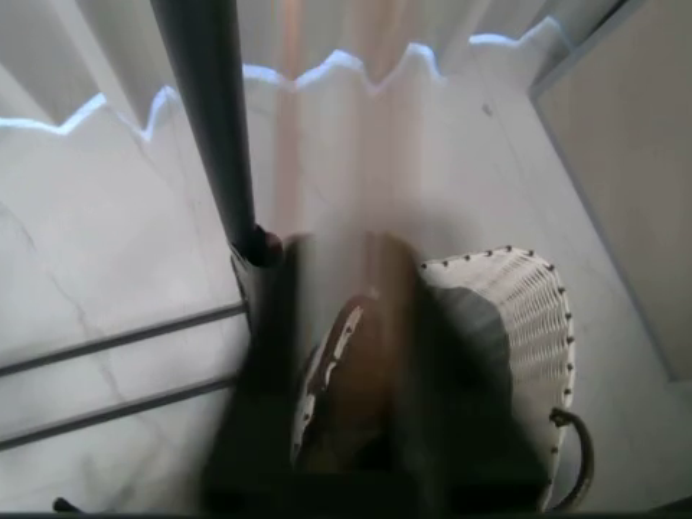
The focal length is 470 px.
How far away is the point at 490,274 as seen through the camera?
733 mm

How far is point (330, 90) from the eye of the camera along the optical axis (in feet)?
3.79

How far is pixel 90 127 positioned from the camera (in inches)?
40.42

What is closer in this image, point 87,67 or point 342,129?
point 87,67

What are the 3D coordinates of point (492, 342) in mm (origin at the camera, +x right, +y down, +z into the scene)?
(248, 142, 820)

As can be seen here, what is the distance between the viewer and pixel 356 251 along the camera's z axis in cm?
108.1

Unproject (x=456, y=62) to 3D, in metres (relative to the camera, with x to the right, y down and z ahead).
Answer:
(0.278, -0.503, 1.213)

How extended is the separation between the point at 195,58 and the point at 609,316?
49.09 inches

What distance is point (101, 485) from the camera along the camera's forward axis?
2.897ft

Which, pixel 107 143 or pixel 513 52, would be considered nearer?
pixel 107 143

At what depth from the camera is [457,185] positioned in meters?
1.17

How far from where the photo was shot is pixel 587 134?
1152 mm

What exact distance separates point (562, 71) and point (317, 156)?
2.053 feet

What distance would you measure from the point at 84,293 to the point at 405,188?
0.77m

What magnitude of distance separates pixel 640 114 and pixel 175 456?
1.20 m

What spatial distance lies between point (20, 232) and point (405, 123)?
3.057 feet

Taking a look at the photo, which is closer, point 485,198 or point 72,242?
point 72,242

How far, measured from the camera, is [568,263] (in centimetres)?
117.3

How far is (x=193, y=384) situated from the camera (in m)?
0.95

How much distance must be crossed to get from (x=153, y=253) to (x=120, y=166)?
0.726ft

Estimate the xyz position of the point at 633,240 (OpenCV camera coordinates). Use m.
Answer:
(0.657, -0.045, 1.123)
